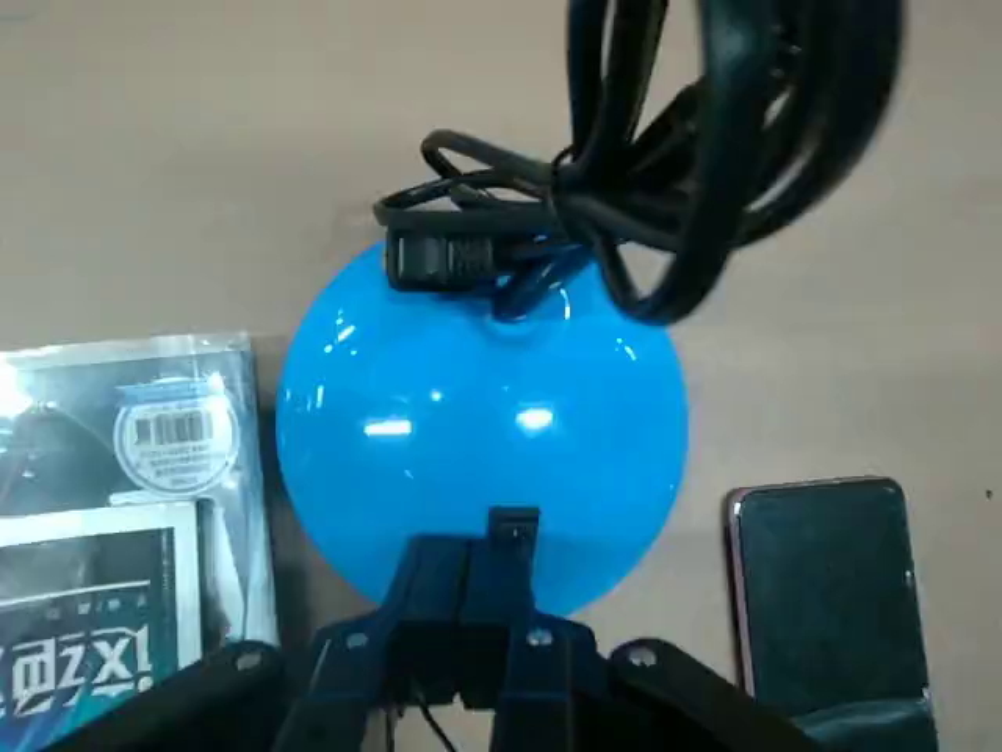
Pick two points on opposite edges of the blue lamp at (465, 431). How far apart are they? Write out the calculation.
Physical span ≈ 13.6 cm
Edge pixels: (277, 412), (684, 453)
Apparent span = √((684 − 277)² + (453 − 412)²) = 409 px
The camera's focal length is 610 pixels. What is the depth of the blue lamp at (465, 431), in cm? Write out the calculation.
Distance from the camera = focal length × physical span ÷ apparent span = 610 × 13.6 ÷ 409 = 20.3 cm
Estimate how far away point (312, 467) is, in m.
0.186
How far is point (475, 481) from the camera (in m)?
0.197
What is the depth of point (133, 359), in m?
0.181
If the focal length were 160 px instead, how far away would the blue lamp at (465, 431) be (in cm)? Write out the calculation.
Distance from the camera = focal length × physical span ÷ apparent span = 160 × 13.6 ÷ 409 = 5.3 cm
